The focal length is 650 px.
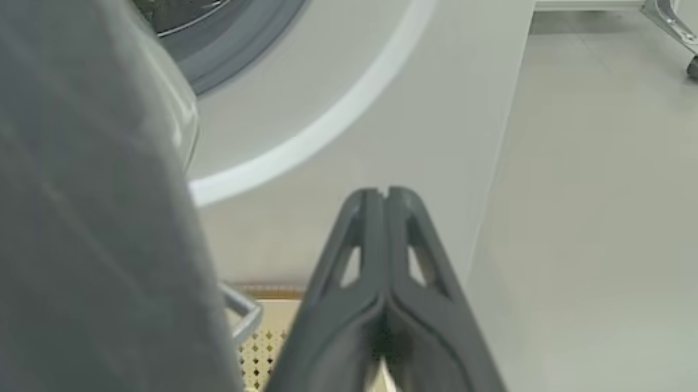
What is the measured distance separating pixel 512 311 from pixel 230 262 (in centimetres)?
34.3

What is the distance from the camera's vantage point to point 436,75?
433 millimetres

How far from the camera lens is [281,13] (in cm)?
40.6

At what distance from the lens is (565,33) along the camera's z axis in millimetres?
1228

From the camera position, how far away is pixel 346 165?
1.572 feet

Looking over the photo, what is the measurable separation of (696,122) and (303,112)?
819 millimetres

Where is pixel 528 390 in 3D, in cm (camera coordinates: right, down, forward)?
(17.6, 18.8, 66.2)

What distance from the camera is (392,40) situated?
0.421 metres

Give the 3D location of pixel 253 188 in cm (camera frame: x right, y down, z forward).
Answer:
(-6.9, -0.7, 48.3)

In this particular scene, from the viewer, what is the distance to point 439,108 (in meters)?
0.454

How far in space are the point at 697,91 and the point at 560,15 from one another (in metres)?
0.318

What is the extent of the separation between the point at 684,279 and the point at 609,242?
0.306ft

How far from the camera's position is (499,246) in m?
0.802

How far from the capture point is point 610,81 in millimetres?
1106

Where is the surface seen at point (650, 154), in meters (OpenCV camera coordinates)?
(0.450, -0.061, 0.958)

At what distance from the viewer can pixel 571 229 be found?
2.733ft

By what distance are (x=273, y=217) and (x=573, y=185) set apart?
537mm

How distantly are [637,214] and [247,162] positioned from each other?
1.942 feet
